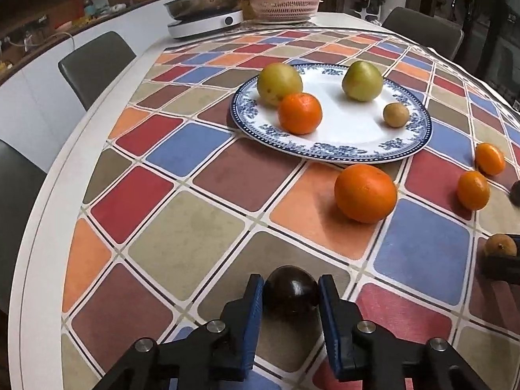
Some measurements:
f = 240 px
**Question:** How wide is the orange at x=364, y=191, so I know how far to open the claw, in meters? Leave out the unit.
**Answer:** 0.040

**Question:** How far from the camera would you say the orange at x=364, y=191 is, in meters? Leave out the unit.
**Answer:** 0.136

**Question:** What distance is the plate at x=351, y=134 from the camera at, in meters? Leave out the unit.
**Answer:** 0.210

